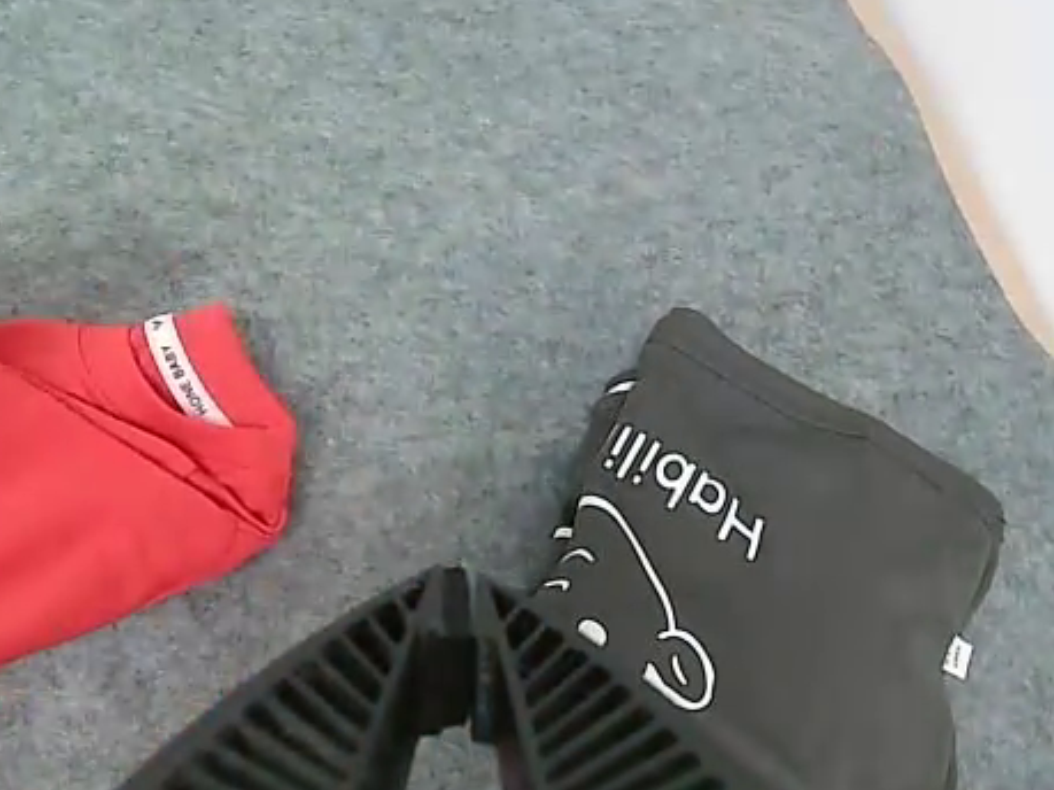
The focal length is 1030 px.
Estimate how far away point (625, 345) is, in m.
0.45
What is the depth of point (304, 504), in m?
0.38
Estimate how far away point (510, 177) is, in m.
0.47
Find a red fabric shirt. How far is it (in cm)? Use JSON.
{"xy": [19, 481], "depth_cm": 32.0}
